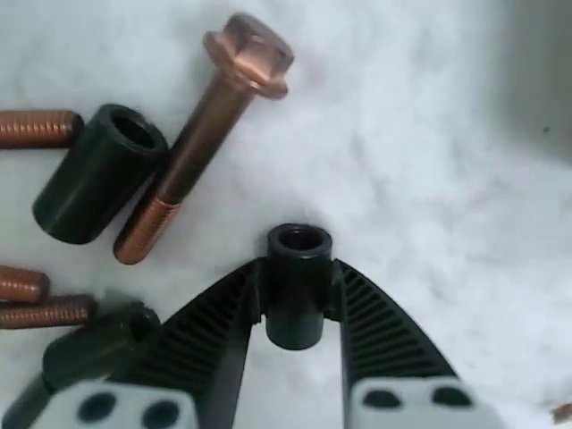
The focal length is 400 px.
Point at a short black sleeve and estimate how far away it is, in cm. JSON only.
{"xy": [297, 286], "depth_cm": 11.7}
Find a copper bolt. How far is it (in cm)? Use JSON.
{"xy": [210, 134], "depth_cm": 10.2}
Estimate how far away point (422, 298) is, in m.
0.135
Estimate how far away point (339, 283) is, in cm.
11.6
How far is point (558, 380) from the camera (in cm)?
15.3
